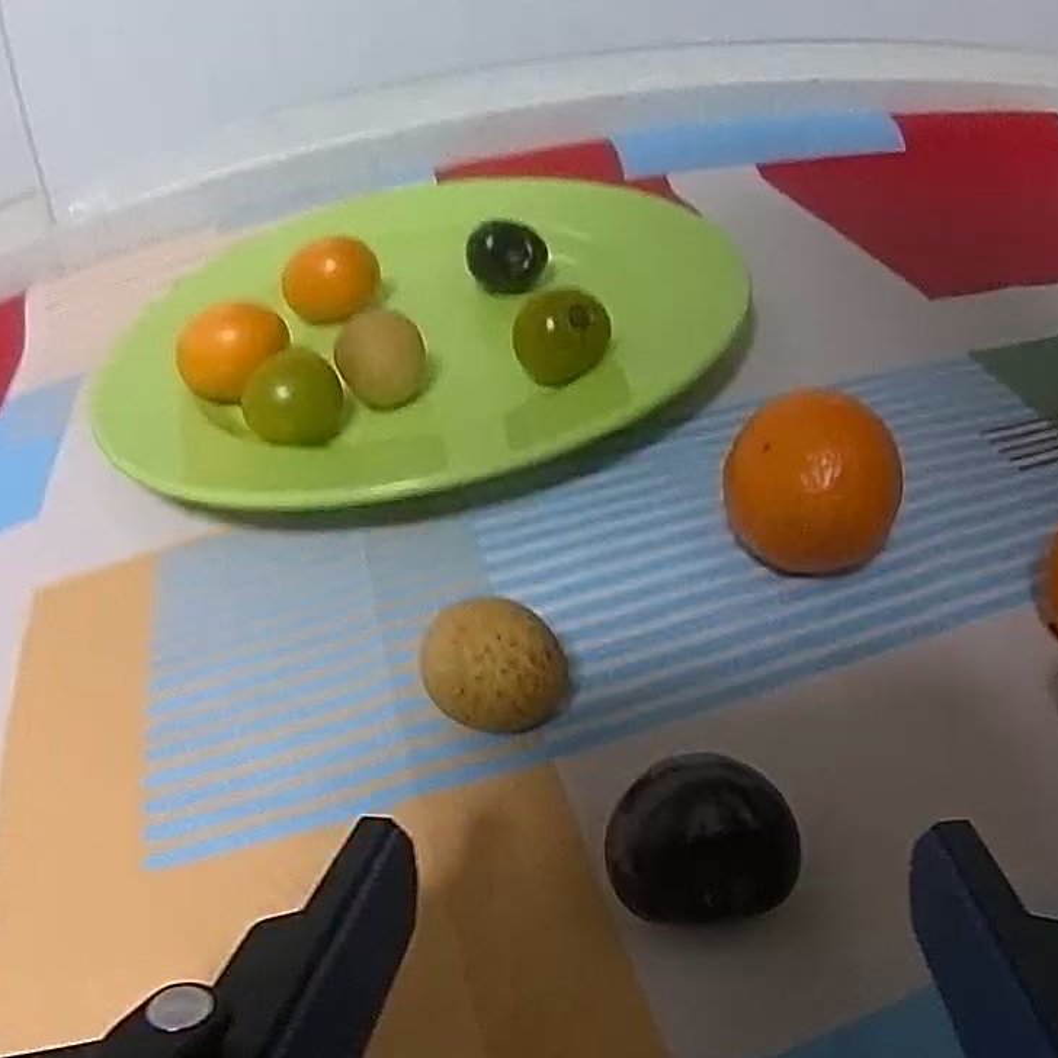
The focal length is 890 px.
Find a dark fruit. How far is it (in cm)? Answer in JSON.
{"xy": [701, 833], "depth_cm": 13.0}
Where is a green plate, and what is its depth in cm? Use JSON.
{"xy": [669, 275], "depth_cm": 28.6}
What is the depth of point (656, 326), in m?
0.26
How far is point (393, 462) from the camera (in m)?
0.21
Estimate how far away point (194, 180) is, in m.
0.34
